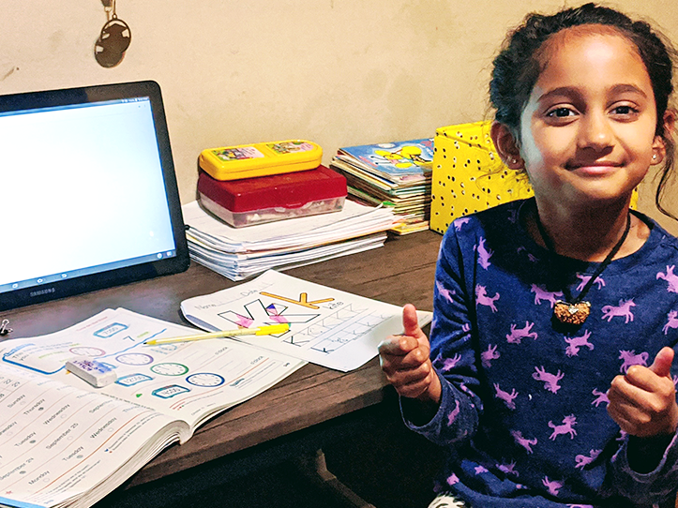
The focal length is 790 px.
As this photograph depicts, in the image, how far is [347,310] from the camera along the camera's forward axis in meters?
1.31

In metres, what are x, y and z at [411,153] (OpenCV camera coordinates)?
(0.17, -0.23, 1.82)

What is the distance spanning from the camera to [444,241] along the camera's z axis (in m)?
1.16

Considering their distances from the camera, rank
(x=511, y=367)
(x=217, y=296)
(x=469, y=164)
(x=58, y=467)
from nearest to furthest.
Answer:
(x=58, y=467) → (x=511, y=367) → (x=217, y=296) → (x=469, y=164)

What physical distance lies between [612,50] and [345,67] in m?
0.87

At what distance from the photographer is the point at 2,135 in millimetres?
1288

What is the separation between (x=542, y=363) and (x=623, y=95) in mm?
357

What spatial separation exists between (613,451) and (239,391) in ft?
1.62

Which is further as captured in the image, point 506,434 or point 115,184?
point 115,184

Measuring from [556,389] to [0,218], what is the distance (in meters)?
0.91

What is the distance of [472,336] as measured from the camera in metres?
1.12

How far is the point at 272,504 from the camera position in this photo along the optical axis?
1.94 m

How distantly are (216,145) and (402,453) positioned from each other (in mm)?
1013

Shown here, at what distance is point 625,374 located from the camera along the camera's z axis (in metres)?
1.03

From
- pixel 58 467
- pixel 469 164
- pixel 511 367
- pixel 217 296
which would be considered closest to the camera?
pixel 58 467

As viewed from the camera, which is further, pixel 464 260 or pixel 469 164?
pixel 469 164

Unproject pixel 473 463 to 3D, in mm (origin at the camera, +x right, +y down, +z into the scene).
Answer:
(187, 293, 1113)

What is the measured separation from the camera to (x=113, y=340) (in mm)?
1199

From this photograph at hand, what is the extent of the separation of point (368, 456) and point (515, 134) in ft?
4.17

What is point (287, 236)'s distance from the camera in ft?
4.88

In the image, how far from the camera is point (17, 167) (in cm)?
131

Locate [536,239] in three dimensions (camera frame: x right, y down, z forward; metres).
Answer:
(0.28, -0.02, 1.12)

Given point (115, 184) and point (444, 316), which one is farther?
point (115, 184)
